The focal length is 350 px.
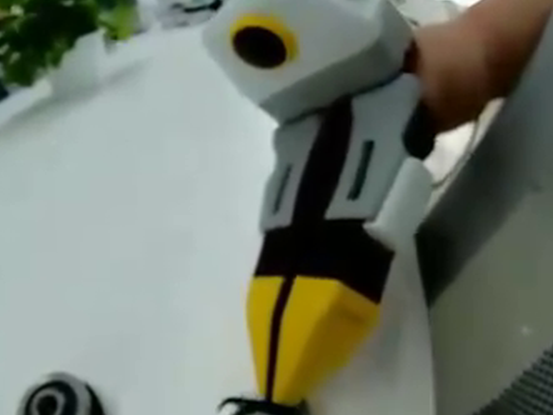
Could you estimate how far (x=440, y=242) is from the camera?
0.221 m

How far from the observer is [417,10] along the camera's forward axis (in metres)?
4.132

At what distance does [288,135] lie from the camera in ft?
0.529

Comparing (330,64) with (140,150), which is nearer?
(330,64)

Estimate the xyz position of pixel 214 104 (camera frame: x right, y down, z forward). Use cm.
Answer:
(-8.0, -13.9, 45.3)

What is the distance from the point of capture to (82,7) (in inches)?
21.10

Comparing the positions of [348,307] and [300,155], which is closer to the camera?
[348,307]

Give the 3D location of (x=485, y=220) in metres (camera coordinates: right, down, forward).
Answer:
(0.129, 0.003, 0.192)

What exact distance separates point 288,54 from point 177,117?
0.338 meters

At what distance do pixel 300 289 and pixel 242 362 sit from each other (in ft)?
0.213

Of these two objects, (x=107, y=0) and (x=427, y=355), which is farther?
(x=107, y=0)

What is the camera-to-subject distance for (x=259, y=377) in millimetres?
121

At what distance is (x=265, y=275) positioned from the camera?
0.438 ft

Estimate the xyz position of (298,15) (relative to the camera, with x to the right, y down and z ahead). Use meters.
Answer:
(0.008, -0.067, 0.110)

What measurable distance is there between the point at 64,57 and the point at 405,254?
0.722m

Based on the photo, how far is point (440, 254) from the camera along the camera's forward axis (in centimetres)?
22.1

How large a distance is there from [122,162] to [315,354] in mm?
303

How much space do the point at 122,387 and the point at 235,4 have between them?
0.176 metres

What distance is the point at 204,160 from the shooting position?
322 mm

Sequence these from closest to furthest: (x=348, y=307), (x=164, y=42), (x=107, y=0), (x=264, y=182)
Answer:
1. (x=348, y=307)
2. (x=264, y=182)
3. (x=107, y=0)
4. (x=164, y=42)

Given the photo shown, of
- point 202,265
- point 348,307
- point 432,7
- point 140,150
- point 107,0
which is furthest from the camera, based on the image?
point 432,7

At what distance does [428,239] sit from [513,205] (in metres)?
0.069

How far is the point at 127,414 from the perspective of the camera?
0.133 m
